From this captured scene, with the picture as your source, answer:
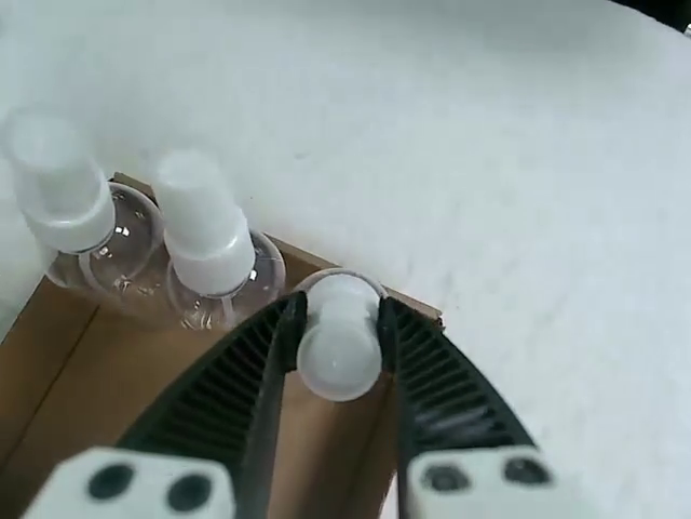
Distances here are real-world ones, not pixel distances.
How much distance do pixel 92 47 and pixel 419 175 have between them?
221 mm

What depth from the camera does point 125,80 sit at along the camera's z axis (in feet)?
0.983

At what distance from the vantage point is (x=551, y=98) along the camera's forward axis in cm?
31.6

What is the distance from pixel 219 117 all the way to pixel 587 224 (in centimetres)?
22.9

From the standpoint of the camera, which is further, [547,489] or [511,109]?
[511,109]

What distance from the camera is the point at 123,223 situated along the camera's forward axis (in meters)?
0.169

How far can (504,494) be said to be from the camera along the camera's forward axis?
0.239 ft

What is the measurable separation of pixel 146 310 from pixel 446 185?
18.1 centimetres

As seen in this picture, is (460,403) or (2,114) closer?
(460,403)

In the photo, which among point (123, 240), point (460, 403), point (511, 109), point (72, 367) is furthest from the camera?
point (511, 109)

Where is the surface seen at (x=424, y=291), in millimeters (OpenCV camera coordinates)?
(37, 17, 266)

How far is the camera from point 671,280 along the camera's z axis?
0.279m

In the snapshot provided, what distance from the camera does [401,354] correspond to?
0.111 meters

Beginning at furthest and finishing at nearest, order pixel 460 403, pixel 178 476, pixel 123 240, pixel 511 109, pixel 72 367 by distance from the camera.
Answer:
pixel 511 109 > pixel 72 367 > pixel 123 240 > pixel 460 403 > pixel 178 476

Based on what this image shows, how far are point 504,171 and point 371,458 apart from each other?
0.181 meters

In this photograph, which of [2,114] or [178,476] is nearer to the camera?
[178,476]

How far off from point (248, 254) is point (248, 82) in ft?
0.629

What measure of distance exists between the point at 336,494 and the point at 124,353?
0.124m

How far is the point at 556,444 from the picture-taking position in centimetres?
24.4

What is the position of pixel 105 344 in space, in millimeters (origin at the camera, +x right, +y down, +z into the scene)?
(-125, 42, 242)

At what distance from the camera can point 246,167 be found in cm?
28.5

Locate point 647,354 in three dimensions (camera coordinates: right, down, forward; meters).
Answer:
(0.157, 0.051, 0.264)

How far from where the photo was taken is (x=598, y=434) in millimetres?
247
